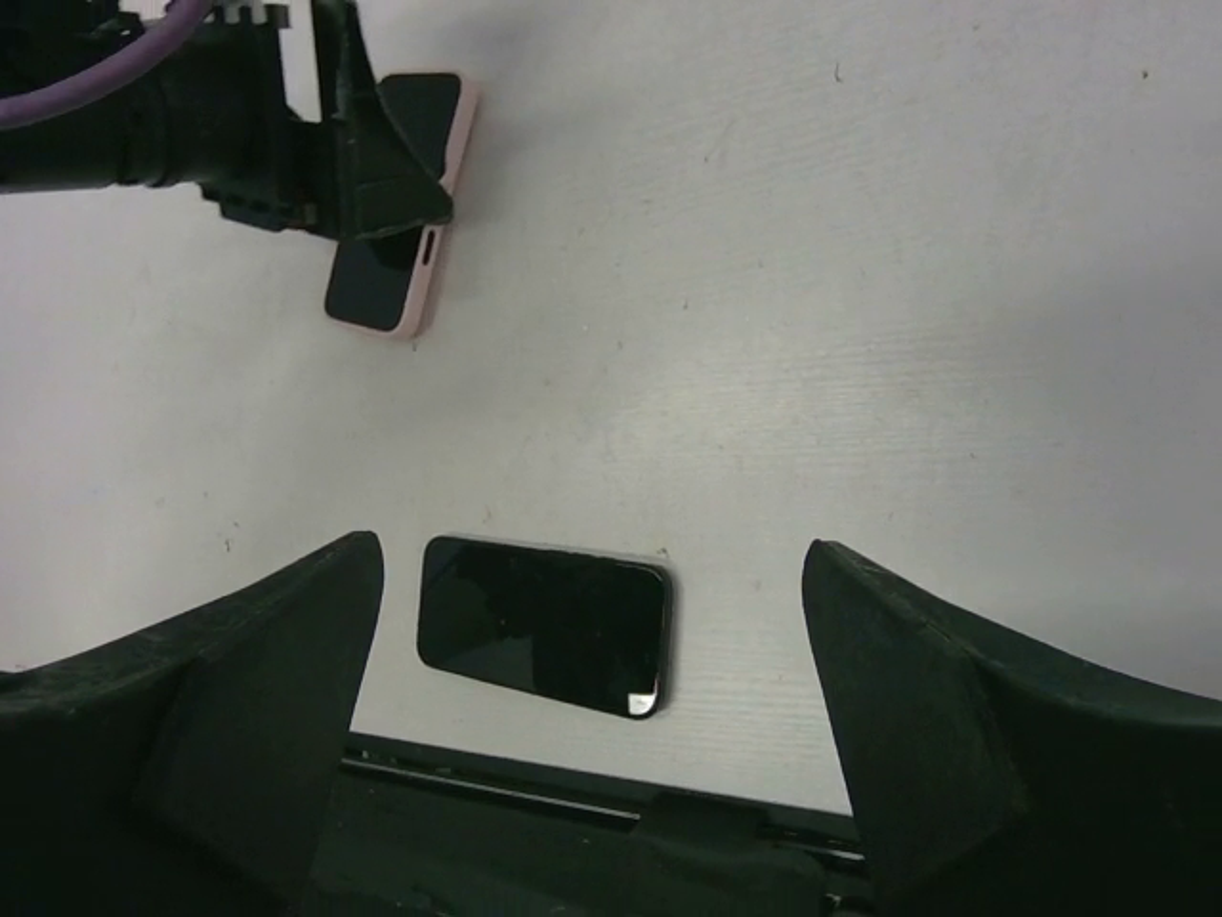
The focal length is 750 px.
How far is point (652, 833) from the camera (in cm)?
34.6
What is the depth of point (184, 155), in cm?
30.1
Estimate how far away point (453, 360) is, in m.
0.41
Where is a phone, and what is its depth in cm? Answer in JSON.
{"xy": [558, 625], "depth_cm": 36.5}
